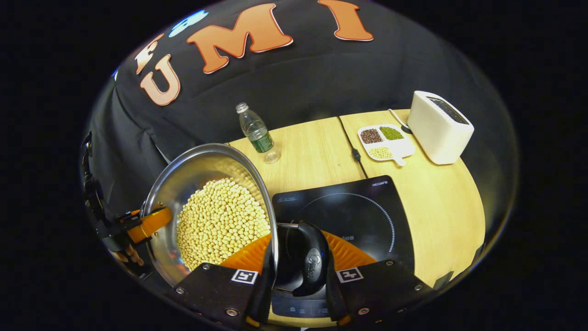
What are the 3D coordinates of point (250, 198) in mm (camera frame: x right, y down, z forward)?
(-62, 47, 193)

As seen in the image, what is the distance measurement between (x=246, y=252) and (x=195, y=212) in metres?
0.157

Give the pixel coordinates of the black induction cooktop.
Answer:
[367,207]

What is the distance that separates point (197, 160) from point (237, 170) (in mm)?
77

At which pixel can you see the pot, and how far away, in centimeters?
(193, 169), 20.0 centimeters

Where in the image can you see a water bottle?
(257, 133)

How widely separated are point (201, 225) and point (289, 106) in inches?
21.04

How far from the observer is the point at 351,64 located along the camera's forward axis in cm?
35.5

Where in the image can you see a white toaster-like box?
(438, 126)

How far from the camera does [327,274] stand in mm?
66

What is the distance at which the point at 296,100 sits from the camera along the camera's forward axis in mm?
512

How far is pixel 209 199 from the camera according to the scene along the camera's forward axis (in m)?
0.196

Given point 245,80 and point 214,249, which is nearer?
point 214,249

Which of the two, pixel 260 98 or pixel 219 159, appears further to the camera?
pixel 260 98

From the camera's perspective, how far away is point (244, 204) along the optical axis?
0.188 metres

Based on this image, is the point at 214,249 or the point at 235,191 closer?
the point at 214,249

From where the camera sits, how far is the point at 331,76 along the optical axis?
413 mm

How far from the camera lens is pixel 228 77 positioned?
0.389m

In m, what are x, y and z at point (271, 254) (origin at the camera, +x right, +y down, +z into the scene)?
(-0.017, 0.071, 0.089)

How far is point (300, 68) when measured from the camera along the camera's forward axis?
38.9cm

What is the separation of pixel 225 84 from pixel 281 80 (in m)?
0.212
